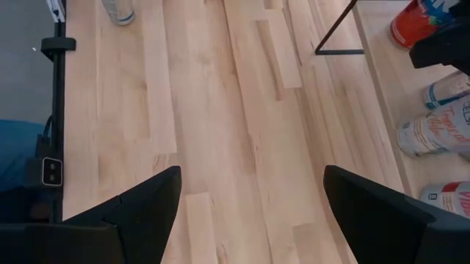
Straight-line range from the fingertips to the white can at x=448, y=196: 296 mm.
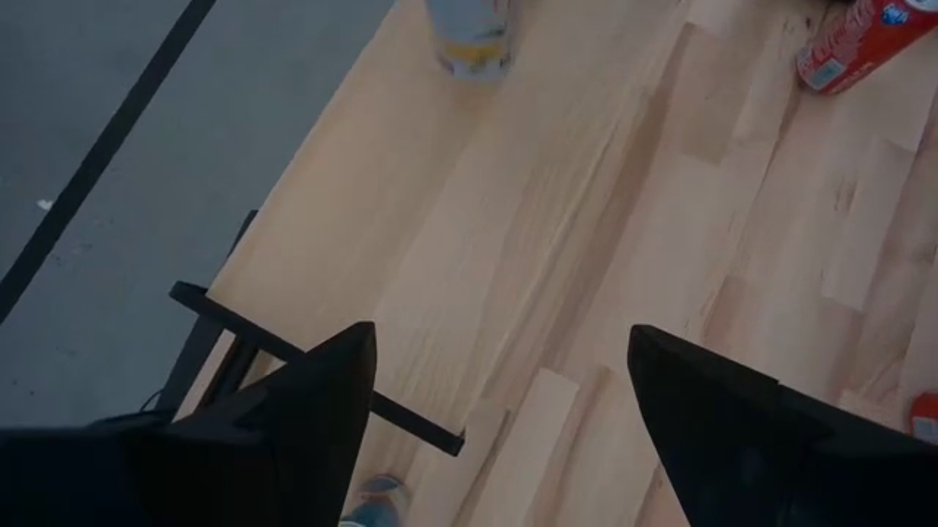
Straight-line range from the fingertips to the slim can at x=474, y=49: 262 mm.
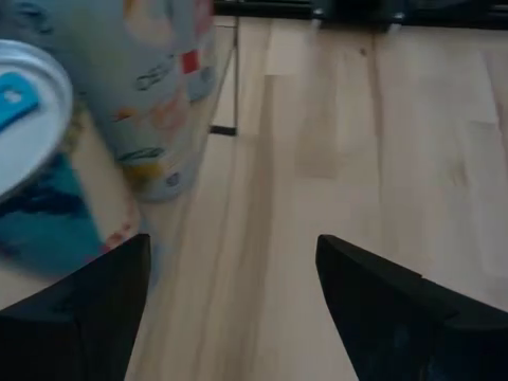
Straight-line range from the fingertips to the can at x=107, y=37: 82 mm.
